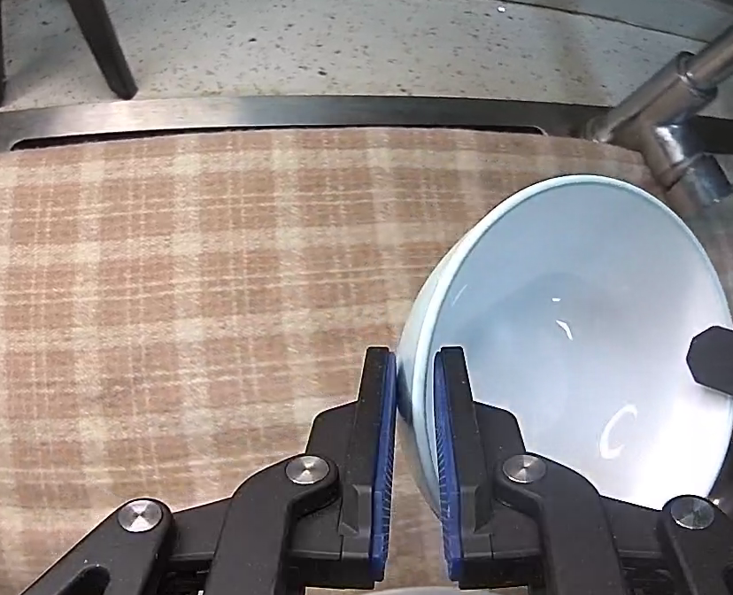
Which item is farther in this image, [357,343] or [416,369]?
[357,343]

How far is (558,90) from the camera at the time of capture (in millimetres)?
348

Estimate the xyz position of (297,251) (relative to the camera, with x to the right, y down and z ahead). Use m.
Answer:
(-0.032, -0.020, 0.246)

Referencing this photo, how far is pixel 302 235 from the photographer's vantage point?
9.79 inches

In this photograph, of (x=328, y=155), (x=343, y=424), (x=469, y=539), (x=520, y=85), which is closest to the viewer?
(x=469, y=539)

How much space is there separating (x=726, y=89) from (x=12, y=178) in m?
0.550

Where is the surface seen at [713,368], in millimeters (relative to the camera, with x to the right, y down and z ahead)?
(102, 25, 138)

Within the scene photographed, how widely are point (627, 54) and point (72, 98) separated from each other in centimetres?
41.0

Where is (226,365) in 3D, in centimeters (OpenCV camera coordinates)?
(-6.0, 3.0, 22.7)

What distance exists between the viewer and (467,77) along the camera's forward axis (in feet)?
1.082

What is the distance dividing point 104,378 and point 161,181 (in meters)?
0.093

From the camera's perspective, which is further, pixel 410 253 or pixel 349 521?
pixel 410 253

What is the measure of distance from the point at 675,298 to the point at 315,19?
273 mm

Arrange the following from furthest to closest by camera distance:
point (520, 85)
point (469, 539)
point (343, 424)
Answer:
point (520, 85) > point (343, 424) > point (469, 539)

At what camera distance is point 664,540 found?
6.3 centimetres

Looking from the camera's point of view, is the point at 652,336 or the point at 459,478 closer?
the point at 459,478

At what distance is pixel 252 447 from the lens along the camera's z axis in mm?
222

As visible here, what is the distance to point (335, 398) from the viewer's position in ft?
0.767

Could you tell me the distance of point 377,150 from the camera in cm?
26.5

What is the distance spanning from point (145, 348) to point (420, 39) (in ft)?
0.835

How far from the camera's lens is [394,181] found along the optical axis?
0.265 meters

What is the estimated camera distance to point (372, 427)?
9.0cm
